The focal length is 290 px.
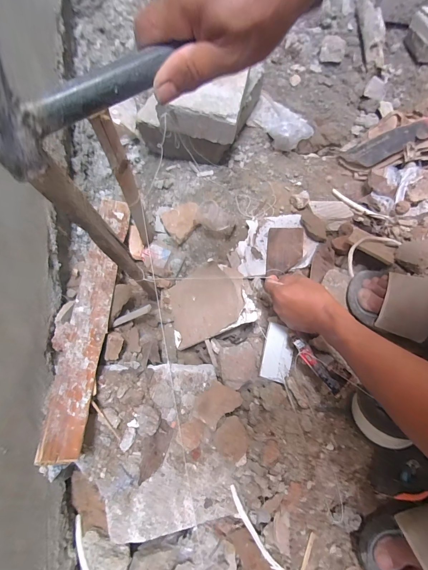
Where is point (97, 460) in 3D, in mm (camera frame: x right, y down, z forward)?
(-171, 258, 418)

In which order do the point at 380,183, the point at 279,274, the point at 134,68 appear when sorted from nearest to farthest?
1. the point at 134,68
2. the point at 279,274
3. the point at 380,183

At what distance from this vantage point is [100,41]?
2.999 ft

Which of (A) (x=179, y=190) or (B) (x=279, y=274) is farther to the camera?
(A) (x=179, y=190)

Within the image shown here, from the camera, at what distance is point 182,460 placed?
1.406 ft

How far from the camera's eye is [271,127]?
29.15 inches

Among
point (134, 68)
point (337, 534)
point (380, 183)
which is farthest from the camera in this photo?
point (380, 183)

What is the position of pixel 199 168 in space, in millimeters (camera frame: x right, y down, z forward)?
(-36, -292, 716)

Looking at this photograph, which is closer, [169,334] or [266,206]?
[169,334]

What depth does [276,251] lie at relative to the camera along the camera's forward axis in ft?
1.910

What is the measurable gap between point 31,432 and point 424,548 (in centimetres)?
52.1

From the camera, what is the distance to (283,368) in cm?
45.2

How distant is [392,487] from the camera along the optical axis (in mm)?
387

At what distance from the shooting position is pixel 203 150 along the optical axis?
677 millimetres

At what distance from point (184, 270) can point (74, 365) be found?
0.974 feet

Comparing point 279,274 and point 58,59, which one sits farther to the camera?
point 58,59

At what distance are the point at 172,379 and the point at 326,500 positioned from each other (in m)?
0.289

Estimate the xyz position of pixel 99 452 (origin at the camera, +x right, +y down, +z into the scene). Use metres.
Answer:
(-0.167, 0.245, 0.417)

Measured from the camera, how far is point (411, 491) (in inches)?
14.94

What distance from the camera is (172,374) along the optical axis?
0.471 m

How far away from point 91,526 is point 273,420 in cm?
32.6

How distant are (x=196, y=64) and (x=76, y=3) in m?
1.106

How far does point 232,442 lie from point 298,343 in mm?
174
